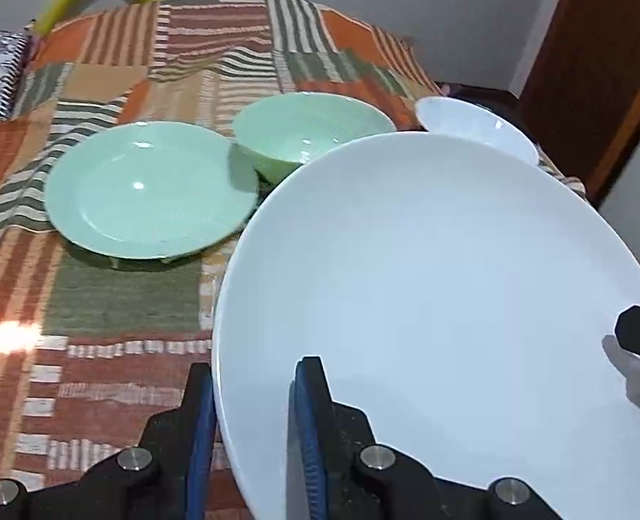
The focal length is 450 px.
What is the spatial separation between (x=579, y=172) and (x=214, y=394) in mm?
2349

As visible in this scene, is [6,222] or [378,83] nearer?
[6,222]

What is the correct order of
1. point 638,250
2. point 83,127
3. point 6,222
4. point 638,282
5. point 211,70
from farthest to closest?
point 638,250, point 211,70, point 83,127, point 6,222, point 638,282

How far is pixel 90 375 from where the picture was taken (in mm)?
234

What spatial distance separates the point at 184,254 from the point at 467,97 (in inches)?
90.05

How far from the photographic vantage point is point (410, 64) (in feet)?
2.60

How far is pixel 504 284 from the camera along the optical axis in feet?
0.57

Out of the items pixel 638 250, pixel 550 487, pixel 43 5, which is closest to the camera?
pixel 550 487

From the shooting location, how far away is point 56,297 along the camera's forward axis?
0.875ft

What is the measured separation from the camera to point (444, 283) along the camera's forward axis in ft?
0.55

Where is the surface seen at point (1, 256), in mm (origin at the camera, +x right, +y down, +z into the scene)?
(-237, -3, 273)

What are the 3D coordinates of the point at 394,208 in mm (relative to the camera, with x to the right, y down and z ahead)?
(29, -20, 171)

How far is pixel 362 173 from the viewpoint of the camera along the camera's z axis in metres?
0.17

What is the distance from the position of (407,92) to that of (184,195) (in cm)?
41.0

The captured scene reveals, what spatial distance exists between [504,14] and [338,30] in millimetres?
1693

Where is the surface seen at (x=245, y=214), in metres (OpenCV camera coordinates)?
(-0.058, -0.036, 0.344)

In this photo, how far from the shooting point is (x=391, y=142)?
176 mm

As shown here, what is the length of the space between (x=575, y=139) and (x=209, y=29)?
1982 millimetres

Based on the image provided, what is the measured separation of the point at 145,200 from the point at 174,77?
0.27 meters

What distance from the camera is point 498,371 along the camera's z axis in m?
0.16

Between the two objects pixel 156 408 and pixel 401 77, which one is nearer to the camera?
pixel 156 408

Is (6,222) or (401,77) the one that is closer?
(6,222)

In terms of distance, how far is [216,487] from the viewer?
20.4cm
